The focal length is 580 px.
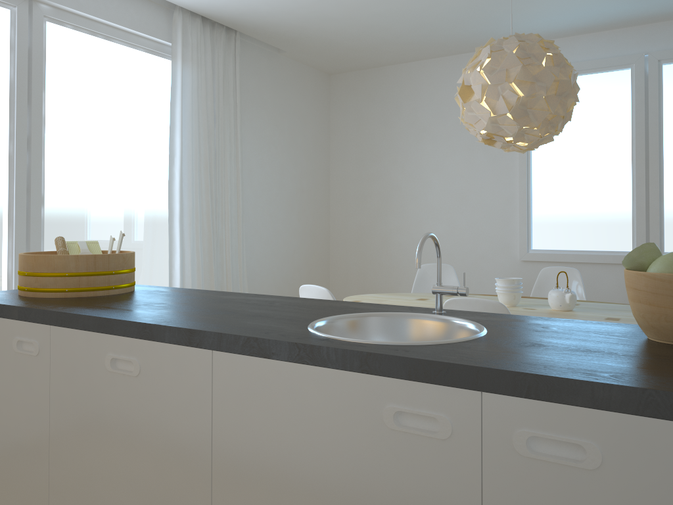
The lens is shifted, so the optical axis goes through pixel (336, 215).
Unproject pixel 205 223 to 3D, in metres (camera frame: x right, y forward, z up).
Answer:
(-0.95, 4.21, -0.06)

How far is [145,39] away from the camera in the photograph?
3.97 metres

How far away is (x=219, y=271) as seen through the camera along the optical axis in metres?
4.37

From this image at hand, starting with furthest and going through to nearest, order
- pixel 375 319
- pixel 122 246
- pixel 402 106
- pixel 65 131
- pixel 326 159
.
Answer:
pixel 326 159 → pixel 402 106 → pixel 122 246 → pixel 65 131 → pixel 375 319

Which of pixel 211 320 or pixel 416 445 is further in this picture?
pixel 211 320

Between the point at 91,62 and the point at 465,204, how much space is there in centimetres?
316

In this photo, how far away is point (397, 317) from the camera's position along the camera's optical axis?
4.98ft

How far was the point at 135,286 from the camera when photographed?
7.29ft

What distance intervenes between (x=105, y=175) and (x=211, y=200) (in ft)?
2.61

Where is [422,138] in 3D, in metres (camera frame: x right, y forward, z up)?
(0.79, 5.33, 0.71)

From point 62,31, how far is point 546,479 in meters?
3.58

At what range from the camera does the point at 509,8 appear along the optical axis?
13.4ft

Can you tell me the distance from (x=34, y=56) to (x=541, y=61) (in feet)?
9.10

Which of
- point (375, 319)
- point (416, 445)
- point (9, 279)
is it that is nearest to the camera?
point (416, 445)

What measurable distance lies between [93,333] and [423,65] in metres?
4.43

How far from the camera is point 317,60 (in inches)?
211

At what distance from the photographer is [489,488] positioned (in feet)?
3.11

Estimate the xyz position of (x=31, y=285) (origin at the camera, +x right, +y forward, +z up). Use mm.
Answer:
(-987, 1884, -226)

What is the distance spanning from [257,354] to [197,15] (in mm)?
3580

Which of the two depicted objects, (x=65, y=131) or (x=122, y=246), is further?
(x=122, y=246)

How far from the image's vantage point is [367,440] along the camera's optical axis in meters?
1.07

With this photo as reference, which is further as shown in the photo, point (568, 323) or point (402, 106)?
point (402, 106)

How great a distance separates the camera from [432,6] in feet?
13.2
